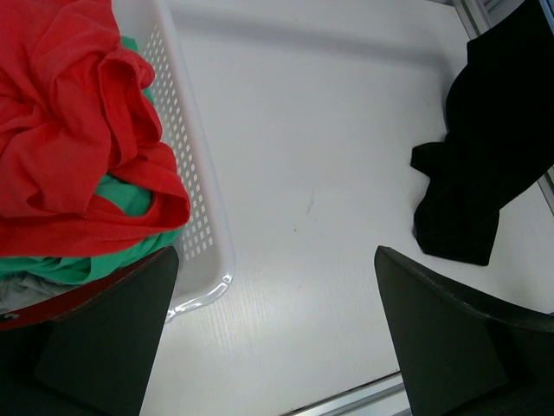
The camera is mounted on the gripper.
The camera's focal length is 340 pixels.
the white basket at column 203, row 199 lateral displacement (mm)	66 left
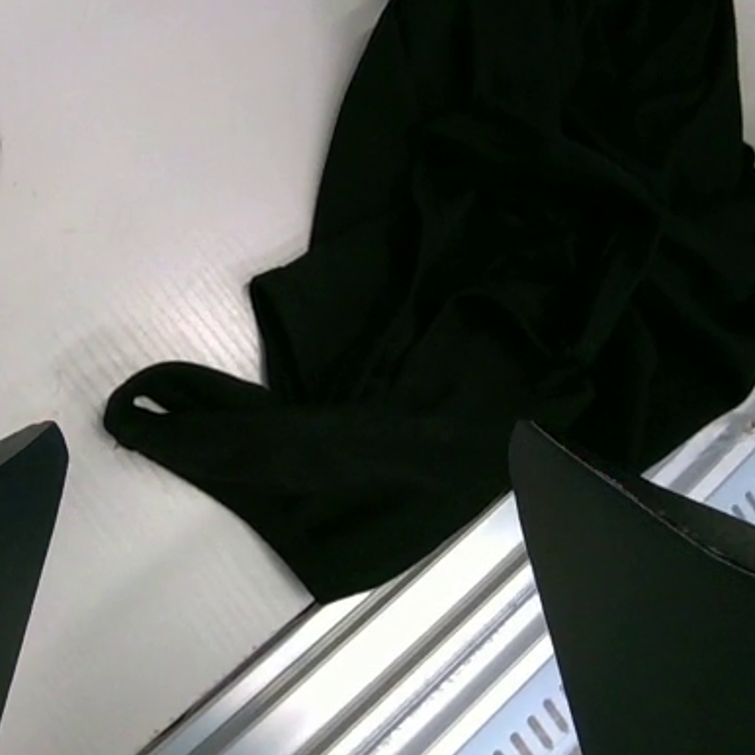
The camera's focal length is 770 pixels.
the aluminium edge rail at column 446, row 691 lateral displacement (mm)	69 right
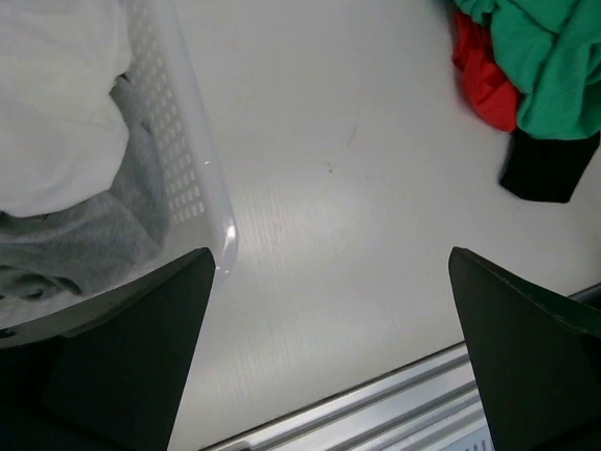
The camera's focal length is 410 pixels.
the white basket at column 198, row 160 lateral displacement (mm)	79 left
